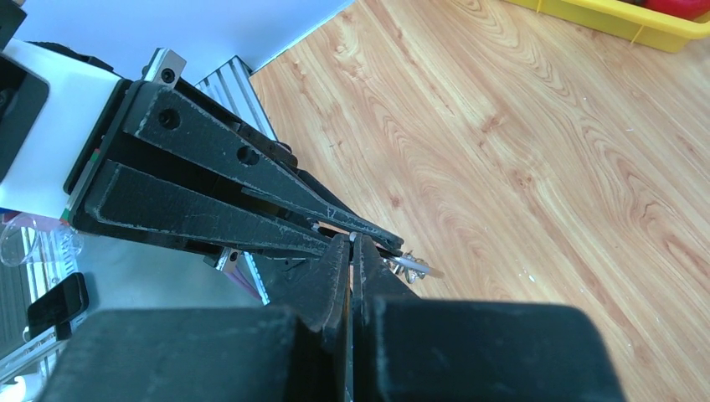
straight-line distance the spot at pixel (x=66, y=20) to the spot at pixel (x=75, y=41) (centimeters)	3.4
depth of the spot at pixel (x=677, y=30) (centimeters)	39.3
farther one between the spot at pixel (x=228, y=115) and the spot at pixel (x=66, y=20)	spot at pixel (x=66, y=20)
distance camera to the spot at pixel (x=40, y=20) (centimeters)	48.7
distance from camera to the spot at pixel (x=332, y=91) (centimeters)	58.8
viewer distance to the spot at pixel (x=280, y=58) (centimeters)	63.9
